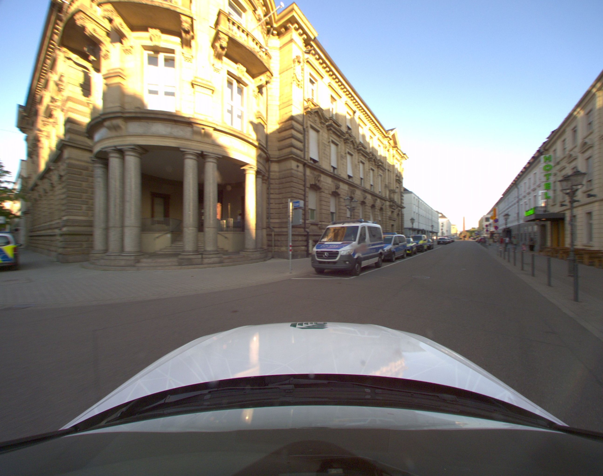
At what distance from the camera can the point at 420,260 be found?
15.3 meters

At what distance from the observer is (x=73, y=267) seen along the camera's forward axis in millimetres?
12060

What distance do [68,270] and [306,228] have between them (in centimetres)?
1373

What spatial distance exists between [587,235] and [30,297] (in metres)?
30.4

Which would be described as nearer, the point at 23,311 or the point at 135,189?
the point at 23,311

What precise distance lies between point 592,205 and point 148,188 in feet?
106

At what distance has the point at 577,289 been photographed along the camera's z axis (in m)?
7.04

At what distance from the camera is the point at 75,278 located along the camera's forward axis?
904 centimetres

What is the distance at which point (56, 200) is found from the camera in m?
17.4

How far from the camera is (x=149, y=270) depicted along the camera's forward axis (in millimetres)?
10460

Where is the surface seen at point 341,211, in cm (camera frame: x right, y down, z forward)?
(361, -255, 2273)

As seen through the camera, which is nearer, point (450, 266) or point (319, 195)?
point (450, 266)

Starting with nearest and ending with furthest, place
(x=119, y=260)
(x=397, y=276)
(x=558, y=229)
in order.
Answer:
(x=397, y=276) < (x=119, y=260) < (x=558, y=229)

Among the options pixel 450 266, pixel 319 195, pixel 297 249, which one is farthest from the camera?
pixel 319 195

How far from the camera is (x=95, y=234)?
1487 cm

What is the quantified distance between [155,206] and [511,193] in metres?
62.3

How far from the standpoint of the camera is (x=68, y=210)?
553 inches

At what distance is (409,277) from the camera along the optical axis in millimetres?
8485

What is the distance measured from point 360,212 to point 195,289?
73.2ft

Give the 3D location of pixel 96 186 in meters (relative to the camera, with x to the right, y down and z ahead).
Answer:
(-11.80, -2.77, 12.75)

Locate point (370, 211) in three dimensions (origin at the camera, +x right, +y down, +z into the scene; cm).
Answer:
(848, -326, 2942)

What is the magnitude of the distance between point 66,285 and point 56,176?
641 inches

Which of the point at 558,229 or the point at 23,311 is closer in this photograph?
the point at 23,311
